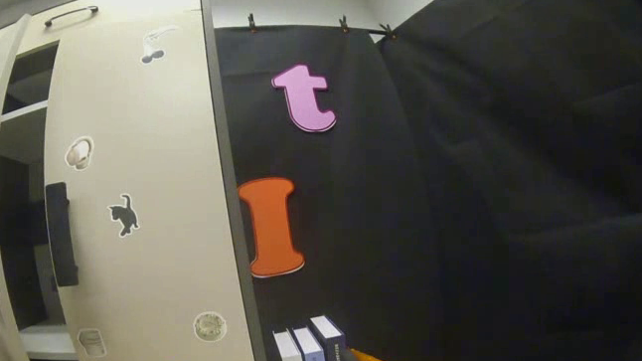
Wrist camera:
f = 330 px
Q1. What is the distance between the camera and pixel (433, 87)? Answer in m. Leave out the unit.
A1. 1.101

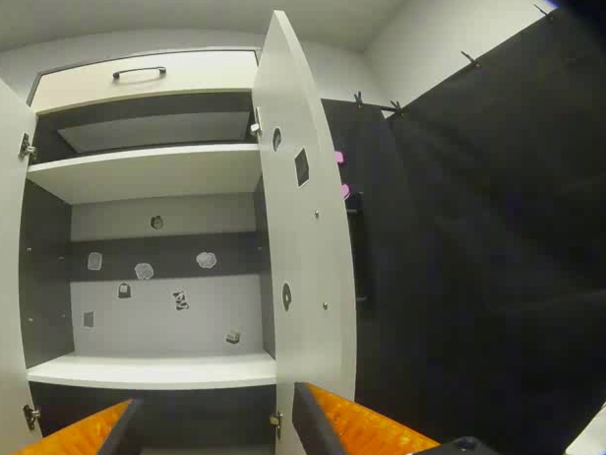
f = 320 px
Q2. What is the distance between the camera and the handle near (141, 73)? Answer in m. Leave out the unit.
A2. 0.559

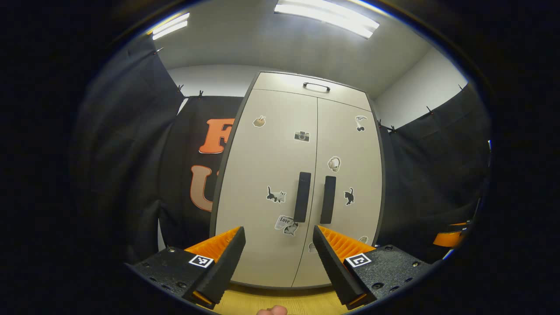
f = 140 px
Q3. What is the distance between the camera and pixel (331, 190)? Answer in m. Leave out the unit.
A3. 0.341

